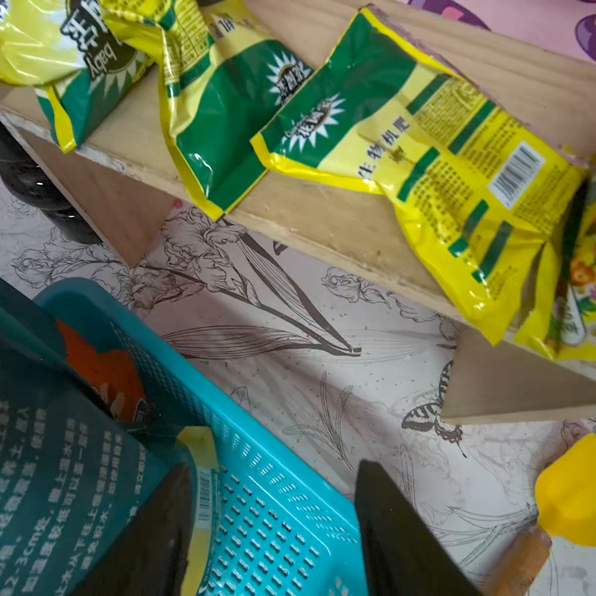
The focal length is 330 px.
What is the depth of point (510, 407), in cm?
24.8
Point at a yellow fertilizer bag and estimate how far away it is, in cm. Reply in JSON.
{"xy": [387, 125], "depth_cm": 16.3}
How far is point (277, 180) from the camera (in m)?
0.183
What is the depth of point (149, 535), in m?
0.069
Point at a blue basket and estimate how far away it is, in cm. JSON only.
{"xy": [287, 547], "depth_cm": 30.2}
